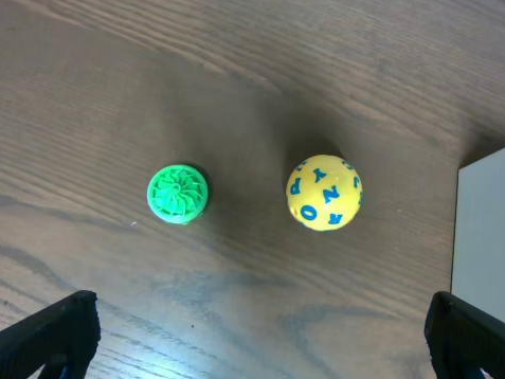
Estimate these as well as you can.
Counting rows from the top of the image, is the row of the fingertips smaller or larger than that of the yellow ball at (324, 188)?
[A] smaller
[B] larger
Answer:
[B]
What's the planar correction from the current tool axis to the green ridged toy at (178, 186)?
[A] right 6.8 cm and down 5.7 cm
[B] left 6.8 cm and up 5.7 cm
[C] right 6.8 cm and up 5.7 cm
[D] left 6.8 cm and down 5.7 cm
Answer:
[D]
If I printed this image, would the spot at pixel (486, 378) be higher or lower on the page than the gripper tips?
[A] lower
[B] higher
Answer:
[A]
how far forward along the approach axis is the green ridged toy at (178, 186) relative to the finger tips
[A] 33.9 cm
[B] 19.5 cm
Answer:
[B]
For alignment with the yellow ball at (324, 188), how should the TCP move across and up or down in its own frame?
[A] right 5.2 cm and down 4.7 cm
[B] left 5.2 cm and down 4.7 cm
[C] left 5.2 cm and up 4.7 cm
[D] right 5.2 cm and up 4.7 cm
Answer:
[A]
